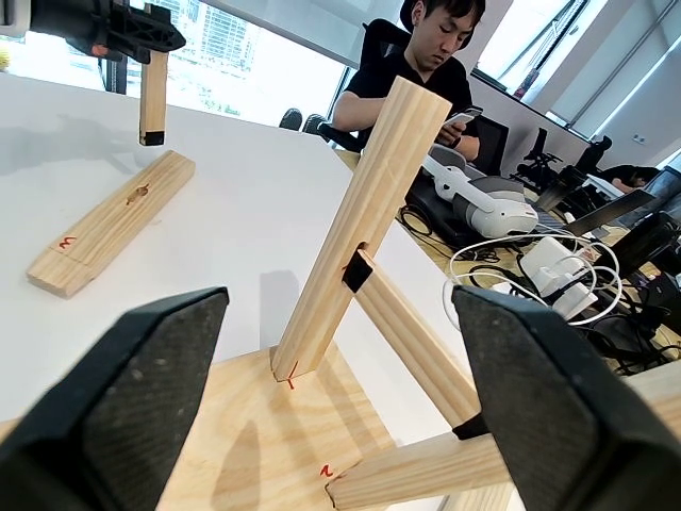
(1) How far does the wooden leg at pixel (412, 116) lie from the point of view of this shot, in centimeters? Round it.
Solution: Its depth is about 17 cm.
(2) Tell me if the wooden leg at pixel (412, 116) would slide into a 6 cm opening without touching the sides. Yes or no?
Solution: yes
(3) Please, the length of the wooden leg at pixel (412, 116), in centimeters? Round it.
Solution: About 21 cm.
